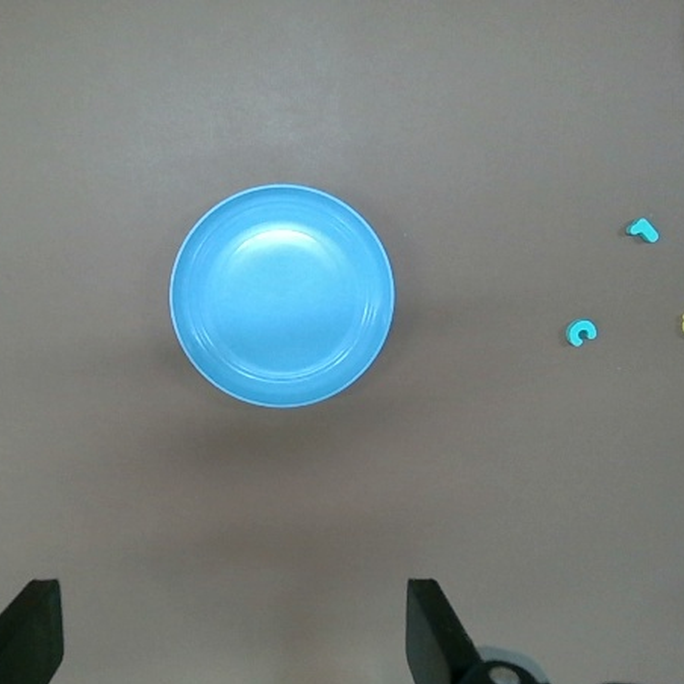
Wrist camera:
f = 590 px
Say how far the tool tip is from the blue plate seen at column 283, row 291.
About 0.393 meters.

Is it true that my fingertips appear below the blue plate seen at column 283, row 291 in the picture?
Yes.

